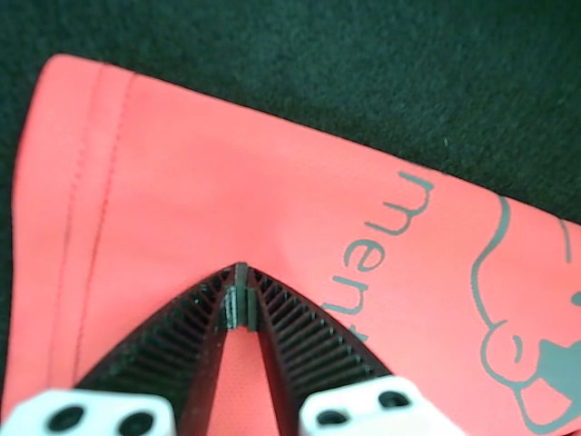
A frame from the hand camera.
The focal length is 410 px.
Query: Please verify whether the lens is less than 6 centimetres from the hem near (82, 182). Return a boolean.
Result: False
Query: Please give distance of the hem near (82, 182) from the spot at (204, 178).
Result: About 3.5 centimetres.
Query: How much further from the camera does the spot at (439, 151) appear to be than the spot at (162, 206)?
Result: About 4.1 centimetres.
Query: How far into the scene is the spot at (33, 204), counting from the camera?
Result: About 11.7 centimetres.
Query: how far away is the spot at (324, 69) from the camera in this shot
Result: About 15.3 centimetres.
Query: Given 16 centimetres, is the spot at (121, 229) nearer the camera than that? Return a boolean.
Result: True
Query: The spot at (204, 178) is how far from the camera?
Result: About 12.9 centimetres.
